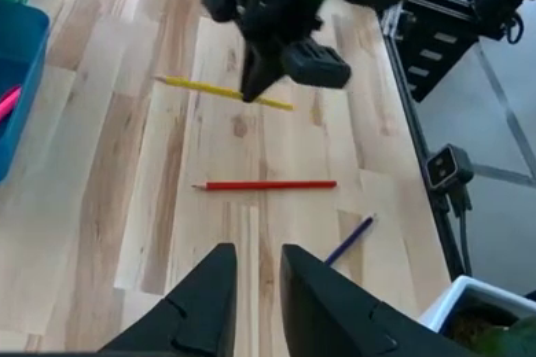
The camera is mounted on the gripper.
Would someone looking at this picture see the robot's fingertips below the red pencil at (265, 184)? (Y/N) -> Y.
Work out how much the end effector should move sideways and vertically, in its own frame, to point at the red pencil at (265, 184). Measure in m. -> Right 0.035 metres, down 0.109 metres.
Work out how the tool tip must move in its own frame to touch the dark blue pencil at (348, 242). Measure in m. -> Right 0.123 metres, down 0.164 metres, forward 0.338 metres.
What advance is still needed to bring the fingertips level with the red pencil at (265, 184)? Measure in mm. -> 369 millimetres.
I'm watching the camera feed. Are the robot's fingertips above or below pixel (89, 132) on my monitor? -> Below.
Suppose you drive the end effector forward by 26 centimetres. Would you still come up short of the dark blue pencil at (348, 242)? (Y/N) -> Y.
